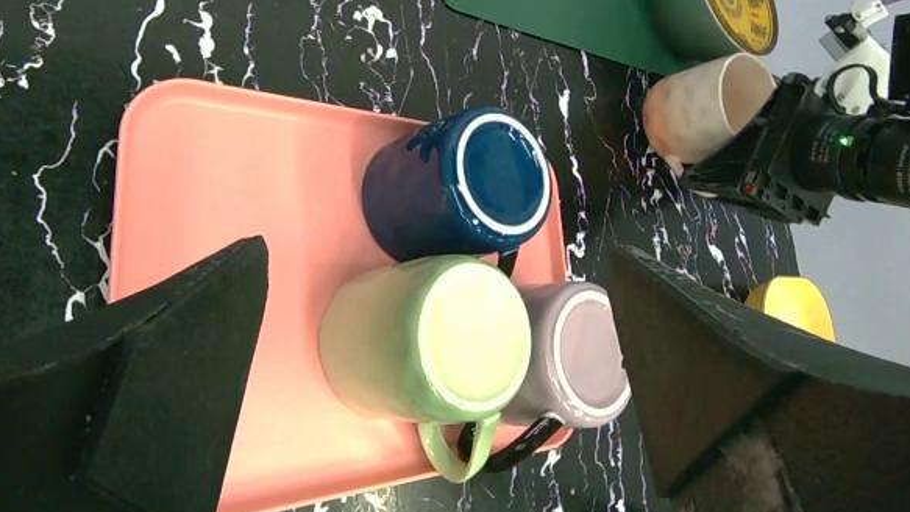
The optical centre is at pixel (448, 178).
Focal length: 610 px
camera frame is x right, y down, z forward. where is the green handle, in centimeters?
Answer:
(0.5, 16.6, 34.4)
